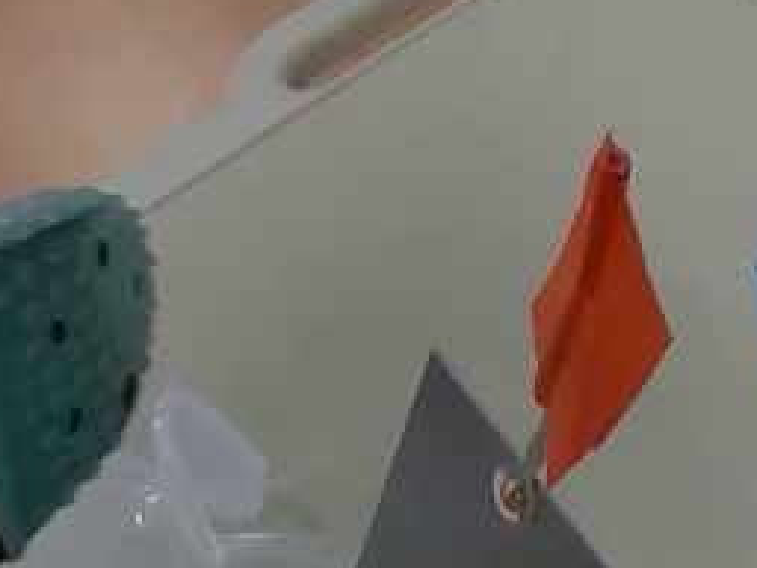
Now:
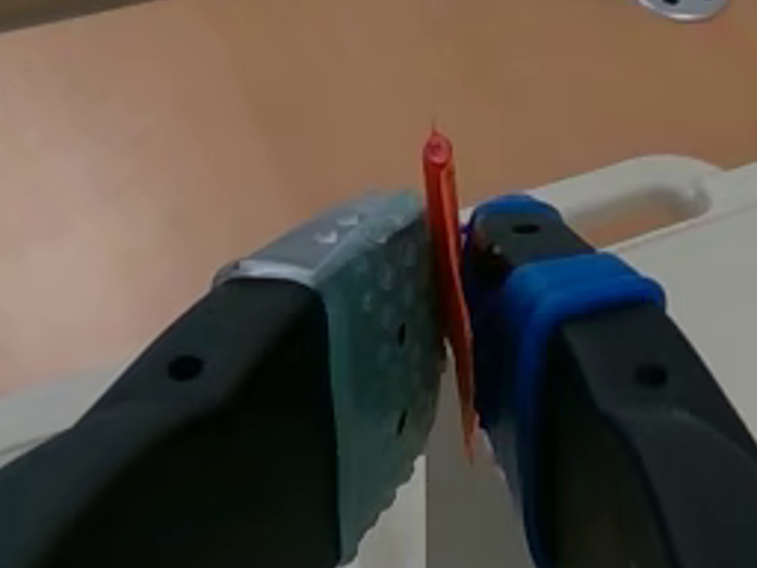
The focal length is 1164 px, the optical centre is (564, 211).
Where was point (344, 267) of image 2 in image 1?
on the gripper
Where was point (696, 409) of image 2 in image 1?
on the gripper
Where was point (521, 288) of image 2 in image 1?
on the gripper
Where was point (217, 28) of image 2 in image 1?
out of view
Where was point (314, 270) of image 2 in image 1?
on the gripper
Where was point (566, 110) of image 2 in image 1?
out of view
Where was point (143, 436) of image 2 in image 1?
on the gripper
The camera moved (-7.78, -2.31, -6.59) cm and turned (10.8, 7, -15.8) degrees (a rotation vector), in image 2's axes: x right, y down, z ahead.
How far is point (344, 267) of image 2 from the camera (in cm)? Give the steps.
Match in image 1: it moves with the camera, so can't triangulate
Depth by eye ≈ 10.7 cm
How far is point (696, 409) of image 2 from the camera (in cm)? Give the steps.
Match in image 1: it moves with the camera, so can't triangulate
Depth by eye ≈ 8.7 cm
